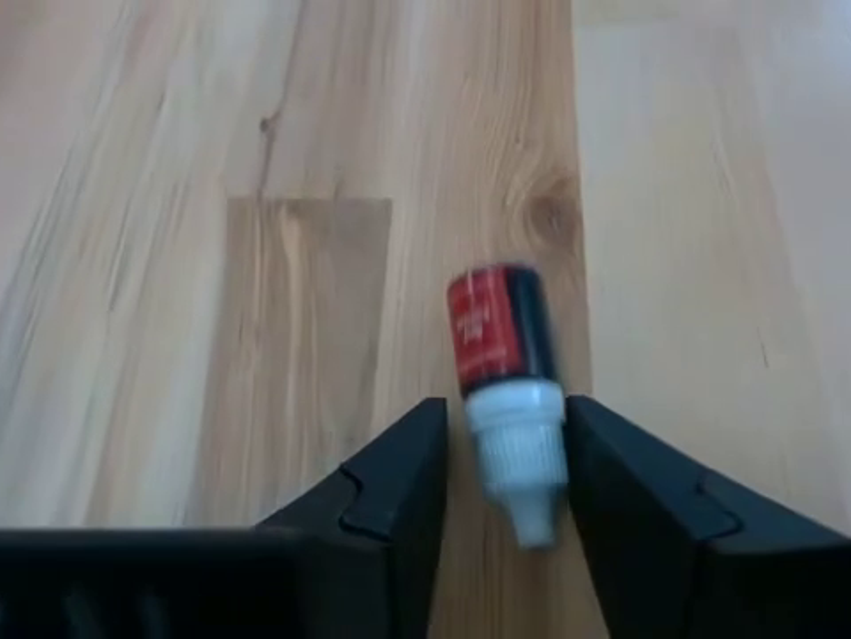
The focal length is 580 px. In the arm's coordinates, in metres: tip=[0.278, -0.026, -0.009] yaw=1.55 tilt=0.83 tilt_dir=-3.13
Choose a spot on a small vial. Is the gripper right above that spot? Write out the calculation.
Small vial: pixel (495, 299)
Where the gripper would land: (510, 425)
Error right in the image ≈ -0.002 m
Error up in the image ≈ 0.018 m
Image right, in the arm's axes = (cos(yaw), sin(yaw)) = (cos(1.55), sin(1.55)) = (0.021, 1.000)
Image up, in the arm's axes = (-sin(yaw), cos(yaw)) = (-1.000, 0.021)
Move = error right × image right + error up × image up = -0.002 × (0.021, 1.000) + 0.018 × (-1.000, 0.021) = (-0.018, -0.002) m
Goal = tip + move = (0.278, -0.026) + (-0.018, -0.002) = (0.260, -0.028) m
Length of the move = √((-0.018)² + (-0.002)²) = 0.018 m
Lined up (within 0.02 m)? 0.018 < 0.02, so yes
